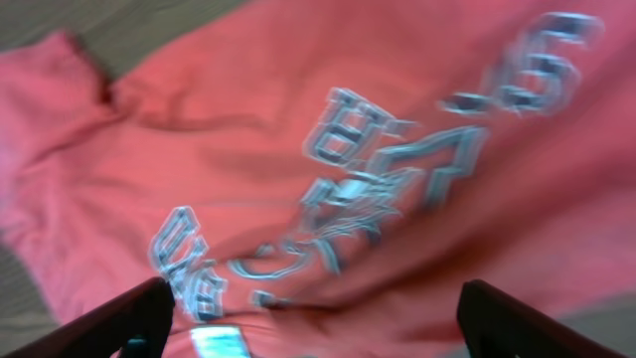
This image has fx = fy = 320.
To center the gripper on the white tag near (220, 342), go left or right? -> My answer: left.
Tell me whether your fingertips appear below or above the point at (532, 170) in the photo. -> The fingertips appear below the point at (532, 170) in the photo.
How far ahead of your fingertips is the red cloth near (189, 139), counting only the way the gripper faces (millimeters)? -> Roughly 161 millimeters ahead of the tips.
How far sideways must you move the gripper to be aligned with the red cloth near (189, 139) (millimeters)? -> It comes to 96 millimeters to the left.
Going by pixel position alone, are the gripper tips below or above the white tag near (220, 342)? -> The gripper tips appear above the white tag near (220, 342) in the picture.
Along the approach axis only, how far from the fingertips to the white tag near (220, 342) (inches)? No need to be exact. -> 4 inches along the approach axis.
